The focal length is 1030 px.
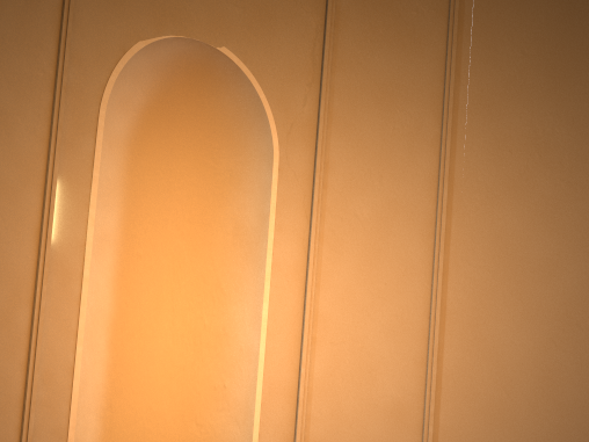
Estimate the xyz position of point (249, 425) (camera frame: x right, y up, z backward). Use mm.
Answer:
(-210, -963, -4791)

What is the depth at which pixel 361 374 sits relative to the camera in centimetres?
502

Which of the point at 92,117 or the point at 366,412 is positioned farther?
the point at 366,412

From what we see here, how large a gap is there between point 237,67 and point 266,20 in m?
0.29

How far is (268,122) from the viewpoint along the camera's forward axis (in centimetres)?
506

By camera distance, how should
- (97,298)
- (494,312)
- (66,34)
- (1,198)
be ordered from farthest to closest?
(494,312) > (97,298) > (66,34) > (1,198)

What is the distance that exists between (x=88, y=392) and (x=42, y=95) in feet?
4.59

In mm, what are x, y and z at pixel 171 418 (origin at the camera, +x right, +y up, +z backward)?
(-608, -969, -4979)

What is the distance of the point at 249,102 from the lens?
5115mm

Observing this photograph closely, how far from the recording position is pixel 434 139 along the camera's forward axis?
5.36 meters

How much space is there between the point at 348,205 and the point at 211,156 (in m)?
0.74

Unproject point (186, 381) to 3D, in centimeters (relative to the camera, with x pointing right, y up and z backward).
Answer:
(-54, -79, -502)

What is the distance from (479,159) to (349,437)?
5.17ft

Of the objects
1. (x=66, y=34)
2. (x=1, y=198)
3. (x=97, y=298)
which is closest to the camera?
(x=1, y=198)

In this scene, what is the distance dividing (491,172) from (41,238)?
2.37 meters

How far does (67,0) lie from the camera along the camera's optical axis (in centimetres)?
445

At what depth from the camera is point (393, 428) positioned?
198 inches

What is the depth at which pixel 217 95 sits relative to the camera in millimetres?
5184

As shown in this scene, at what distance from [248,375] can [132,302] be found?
69 cm

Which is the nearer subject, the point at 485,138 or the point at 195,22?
the point at 195,22

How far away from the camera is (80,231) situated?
4385mm

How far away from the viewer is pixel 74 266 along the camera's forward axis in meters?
4.35

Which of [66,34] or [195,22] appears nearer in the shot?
[66,34]
